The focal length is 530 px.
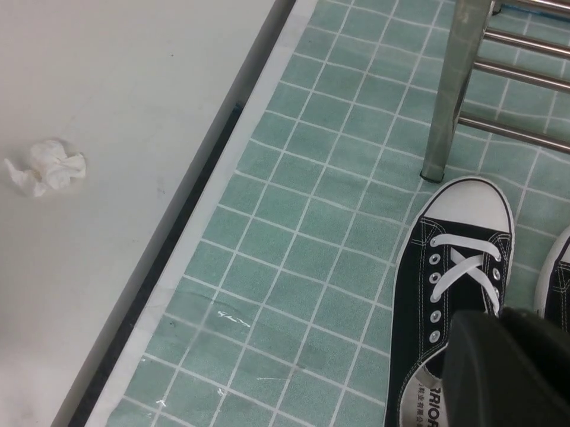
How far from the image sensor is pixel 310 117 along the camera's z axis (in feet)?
1.953

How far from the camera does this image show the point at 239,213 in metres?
0.557

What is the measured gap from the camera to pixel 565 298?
0.436 m

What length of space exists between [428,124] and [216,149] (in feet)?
0.765

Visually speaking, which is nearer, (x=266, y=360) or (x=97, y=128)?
(x=266, y=360)

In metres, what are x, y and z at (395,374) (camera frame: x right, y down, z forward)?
(0.090, 0.131, 0.435)

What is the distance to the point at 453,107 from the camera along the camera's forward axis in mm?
420

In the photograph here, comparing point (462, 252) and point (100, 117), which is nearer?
point (462, 252)

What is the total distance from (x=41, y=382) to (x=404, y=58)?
50.9 centimetres

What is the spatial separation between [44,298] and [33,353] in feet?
0.184

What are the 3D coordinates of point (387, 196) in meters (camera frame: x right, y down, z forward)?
(0.104, -0.018, 0.544)

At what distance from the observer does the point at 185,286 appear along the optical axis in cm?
53.1

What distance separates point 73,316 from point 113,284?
49 mm

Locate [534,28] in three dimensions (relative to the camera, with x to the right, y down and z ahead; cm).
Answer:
(28.2, -21.0, 61.4)

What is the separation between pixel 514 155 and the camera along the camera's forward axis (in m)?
0.554

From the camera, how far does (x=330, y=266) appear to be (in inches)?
20.50

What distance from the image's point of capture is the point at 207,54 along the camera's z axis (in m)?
0.669

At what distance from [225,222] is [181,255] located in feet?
0.184

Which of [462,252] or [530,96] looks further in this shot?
[530,96]

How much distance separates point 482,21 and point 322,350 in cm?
30.1

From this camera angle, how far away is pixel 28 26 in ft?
2.399
